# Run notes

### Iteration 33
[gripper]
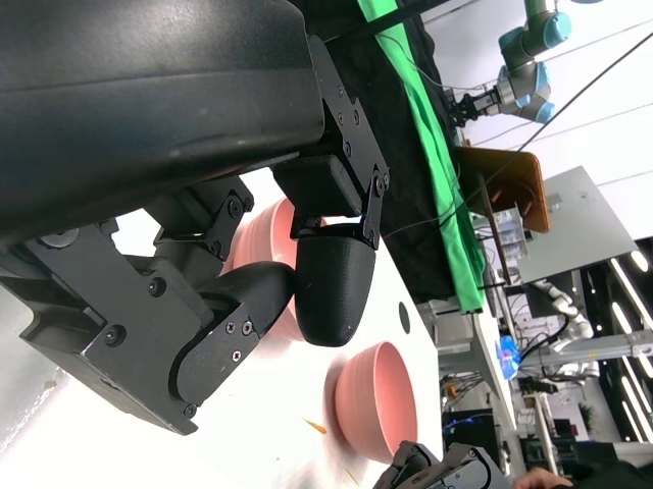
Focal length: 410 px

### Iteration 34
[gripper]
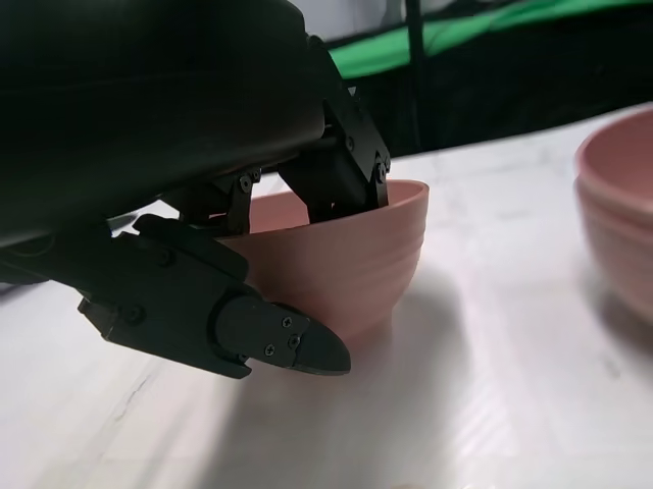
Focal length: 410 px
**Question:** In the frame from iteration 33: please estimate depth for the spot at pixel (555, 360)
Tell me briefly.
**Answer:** About 3.1 m from the camera.

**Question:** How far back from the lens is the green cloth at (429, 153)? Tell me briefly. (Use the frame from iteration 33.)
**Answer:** 1.0 m from the camera.

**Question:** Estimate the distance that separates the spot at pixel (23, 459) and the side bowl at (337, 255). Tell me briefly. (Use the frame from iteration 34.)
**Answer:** 0.2 m or so.

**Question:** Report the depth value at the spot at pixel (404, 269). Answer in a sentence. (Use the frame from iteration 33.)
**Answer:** The depth is 1.1 m.

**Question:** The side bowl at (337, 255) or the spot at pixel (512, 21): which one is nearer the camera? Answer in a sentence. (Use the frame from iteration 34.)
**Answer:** The nearer one is the side bowl at (337, 255).

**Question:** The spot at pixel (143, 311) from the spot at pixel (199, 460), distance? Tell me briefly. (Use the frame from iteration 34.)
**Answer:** Approximately 0.1 m.

